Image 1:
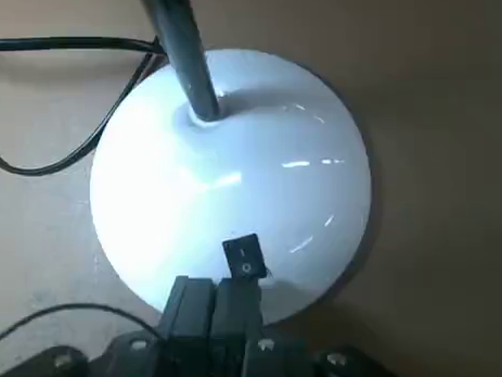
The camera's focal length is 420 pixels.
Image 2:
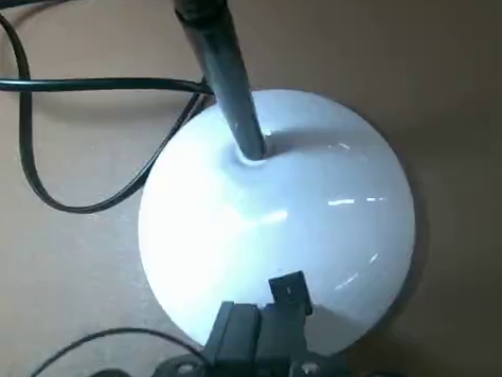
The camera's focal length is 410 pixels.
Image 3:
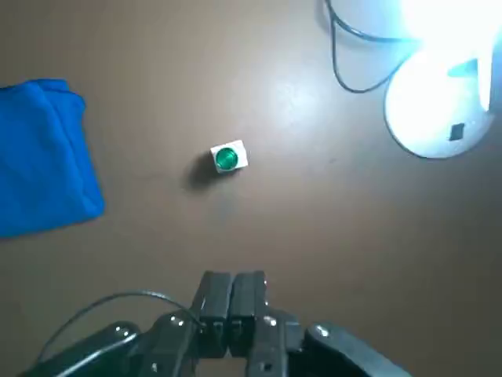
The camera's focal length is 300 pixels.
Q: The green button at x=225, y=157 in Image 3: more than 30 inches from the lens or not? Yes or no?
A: No
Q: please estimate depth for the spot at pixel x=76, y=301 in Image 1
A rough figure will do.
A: I'd estimate 8 inches.
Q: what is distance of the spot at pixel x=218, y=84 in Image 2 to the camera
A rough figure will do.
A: Roughly 5 inches from the viewpoint.
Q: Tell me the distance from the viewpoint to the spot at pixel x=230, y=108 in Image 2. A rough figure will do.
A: Roughly 5 inches from the viewpoint.
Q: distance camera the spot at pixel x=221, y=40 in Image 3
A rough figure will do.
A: Somewhere near 14 inches.
